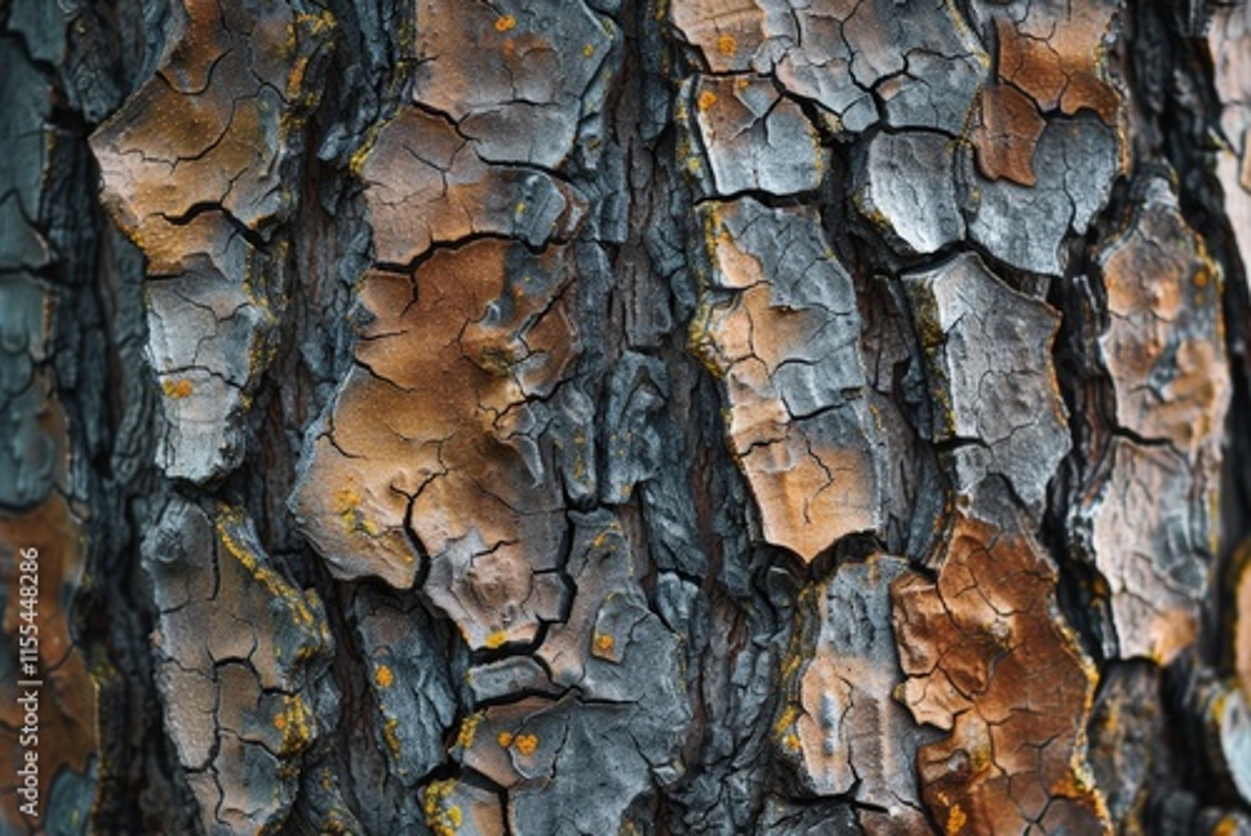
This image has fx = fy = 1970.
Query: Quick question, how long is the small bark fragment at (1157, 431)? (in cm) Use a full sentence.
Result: Lengthwise, the small bark fragment at (1157, 431) comes in at around 12.0 cm.
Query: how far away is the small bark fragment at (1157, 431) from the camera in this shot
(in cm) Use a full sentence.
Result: Measured from the camera, the small bark fragment at (1157, 431) is 49.8 cm away.
